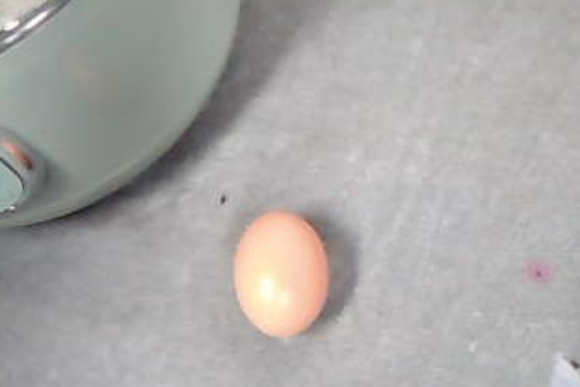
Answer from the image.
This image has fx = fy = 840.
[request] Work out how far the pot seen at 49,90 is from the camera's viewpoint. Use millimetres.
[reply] Roughly 351 millimetres.
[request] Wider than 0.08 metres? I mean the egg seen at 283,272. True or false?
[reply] False.
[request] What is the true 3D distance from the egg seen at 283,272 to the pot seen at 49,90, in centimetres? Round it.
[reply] Best guess: 13 centimetres.
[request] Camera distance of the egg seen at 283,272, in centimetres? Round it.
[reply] It's 37 centimetres away.
